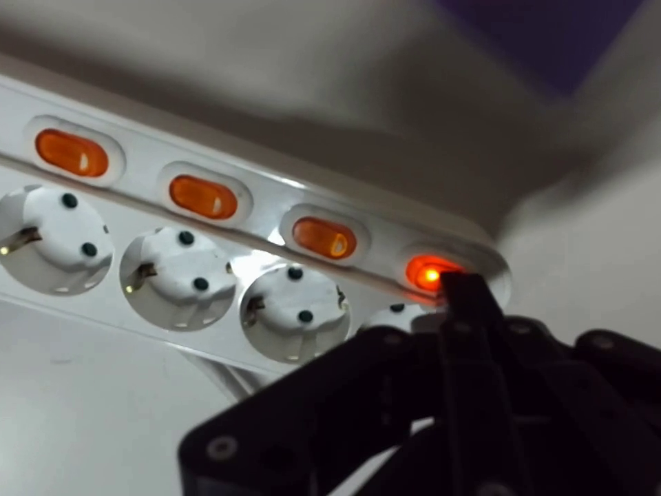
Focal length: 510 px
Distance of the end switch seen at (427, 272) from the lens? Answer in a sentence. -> The depth is 17.6 centimeters.
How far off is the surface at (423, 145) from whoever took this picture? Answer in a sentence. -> I'd estimate 19.9 centimeters.
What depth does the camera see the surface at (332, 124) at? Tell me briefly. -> 19.8 centimeters.
